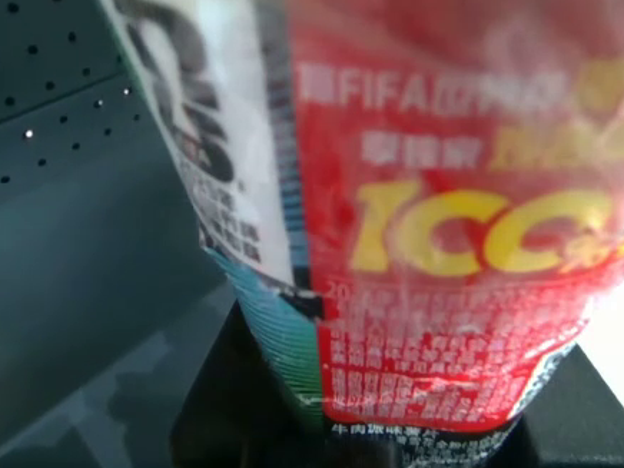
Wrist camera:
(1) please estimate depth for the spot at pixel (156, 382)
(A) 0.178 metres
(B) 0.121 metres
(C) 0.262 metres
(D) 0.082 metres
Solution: (C) 0.262 metres
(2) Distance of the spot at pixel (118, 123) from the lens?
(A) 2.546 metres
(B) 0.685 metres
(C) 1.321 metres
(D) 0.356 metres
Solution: (D) 0.356 metres
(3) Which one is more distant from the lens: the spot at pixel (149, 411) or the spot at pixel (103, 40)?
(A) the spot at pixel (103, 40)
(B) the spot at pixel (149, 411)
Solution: (A) the spot at pixel (103, 40)
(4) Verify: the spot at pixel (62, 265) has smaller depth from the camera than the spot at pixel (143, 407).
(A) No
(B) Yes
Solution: (A) No
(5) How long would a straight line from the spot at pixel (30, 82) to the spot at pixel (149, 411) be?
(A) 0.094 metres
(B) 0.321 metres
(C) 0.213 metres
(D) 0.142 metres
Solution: (C) 0.213 metres
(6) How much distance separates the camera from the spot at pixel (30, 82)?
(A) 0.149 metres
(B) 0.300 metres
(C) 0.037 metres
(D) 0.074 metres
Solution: (B) 0.300 metres
